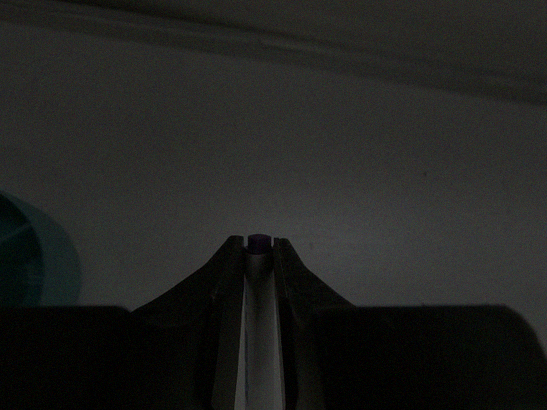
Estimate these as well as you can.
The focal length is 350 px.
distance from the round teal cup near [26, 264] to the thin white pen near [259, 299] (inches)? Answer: 9.7 inches
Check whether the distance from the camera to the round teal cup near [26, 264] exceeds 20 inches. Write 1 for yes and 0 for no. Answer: 0
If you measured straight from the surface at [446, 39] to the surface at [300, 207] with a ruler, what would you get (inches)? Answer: 10.9 inches
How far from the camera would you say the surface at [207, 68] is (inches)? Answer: 15.8 inches
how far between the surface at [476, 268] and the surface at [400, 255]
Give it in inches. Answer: 3.7 inches
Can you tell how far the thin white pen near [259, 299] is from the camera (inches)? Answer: 5.7 inches
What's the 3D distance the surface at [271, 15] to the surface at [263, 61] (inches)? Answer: 2.1 inches
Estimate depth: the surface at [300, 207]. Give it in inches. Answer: 15.0 inches
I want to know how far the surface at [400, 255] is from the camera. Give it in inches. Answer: 15.3 inches
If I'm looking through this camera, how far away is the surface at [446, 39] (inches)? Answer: 16.7 inches
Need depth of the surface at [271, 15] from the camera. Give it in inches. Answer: 16.4 inches
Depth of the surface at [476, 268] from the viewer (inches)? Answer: 15.7 inches
